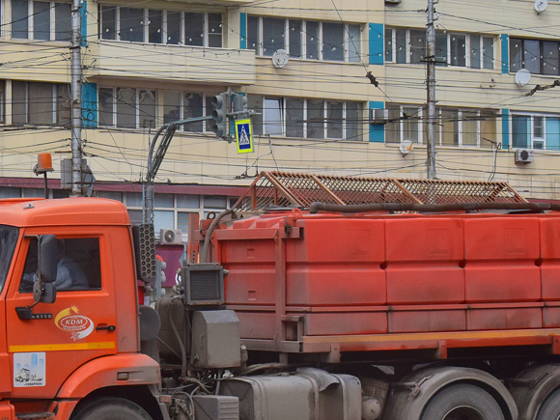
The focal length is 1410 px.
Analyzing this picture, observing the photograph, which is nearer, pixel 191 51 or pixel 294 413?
pixel 294 413

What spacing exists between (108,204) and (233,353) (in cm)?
177

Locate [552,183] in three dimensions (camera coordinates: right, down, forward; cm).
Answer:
(973, -93, 5064)

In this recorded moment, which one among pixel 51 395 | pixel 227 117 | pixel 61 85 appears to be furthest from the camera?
pixel 61 85

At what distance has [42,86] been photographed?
43.5 m

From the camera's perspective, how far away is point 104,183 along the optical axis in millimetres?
43588

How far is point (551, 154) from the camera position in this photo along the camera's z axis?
5098 cm

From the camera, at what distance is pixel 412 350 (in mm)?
12925

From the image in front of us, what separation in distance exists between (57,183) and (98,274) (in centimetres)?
3280

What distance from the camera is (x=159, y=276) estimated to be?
1279 cm

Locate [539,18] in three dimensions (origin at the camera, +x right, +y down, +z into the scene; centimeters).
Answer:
(934, -689, 5113)

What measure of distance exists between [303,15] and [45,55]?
29.7 feet

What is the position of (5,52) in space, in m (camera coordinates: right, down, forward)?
(-8.30, -4.76, 42.56)

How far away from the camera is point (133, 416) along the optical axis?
11.8 metres

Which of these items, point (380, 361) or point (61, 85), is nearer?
point (380, 361)

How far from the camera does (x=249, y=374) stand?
1262 cm

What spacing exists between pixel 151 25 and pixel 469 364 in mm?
32514

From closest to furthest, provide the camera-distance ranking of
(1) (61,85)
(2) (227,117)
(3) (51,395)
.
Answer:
1. (3) (51,395)
2. (2) (227,117)
3. (1) (61,85)

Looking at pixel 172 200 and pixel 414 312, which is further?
pixel 172 200

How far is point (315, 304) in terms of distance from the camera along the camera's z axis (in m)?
12.4

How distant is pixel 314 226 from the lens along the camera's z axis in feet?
41.0

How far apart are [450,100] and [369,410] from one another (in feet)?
123

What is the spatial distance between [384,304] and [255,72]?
110ft
